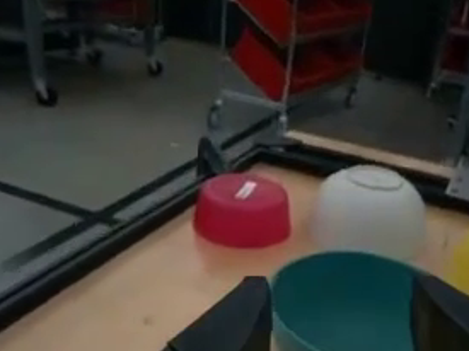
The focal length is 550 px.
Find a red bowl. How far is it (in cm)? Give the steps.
Location: (243, 208)
Endpoints: (195, 211), (289, 211)
Size in pixels = 289 - 195 = 94 px
Physical size ≈ 10.6 cm
Depth = focal length * physical size / size in pixels = 550 * 10.6 / 94 = 62.0 cm
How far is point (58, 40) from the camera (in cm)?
399.8
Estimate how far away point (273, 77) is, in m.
2.869
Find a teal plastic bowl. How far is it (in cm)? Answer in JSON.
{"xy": [340, 292], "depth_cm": 48.3}
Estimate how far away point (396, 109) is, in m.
3.575
